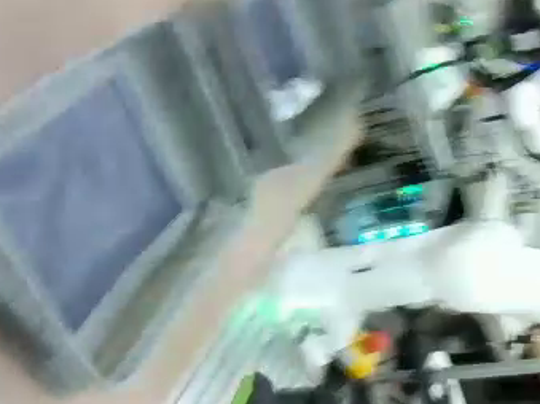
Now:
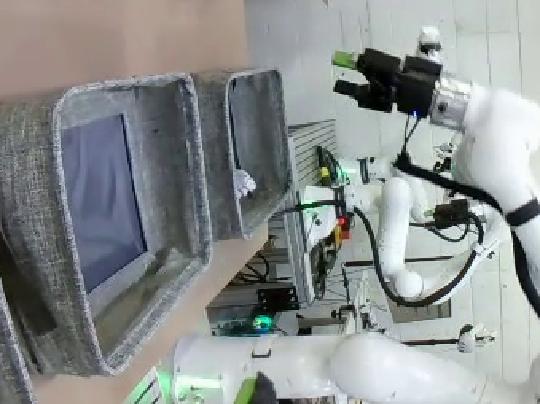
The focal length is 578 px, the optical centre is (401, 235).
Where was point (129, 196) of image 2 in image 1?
[144, 161]
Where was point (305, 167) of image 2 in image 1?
[417, 28]
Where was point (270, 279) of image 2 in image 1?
[401, 150]
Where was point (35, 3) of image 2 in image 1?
out of view
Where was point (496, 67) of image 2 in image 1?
out of view
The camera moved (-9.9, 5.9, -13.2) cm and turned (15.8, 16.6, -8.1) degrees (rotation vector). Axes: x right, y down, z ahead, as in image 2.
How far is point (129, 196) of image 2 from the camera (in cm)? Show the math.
In image 1: (144, 161)
Lens distortion: too large to triangulate
Depth: about 58.0 cm
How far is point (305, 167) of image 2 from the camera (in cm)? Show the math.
In image 1: (417, 28)
Lens distortion: too large to triangulate
Depth: about 216.0 cm
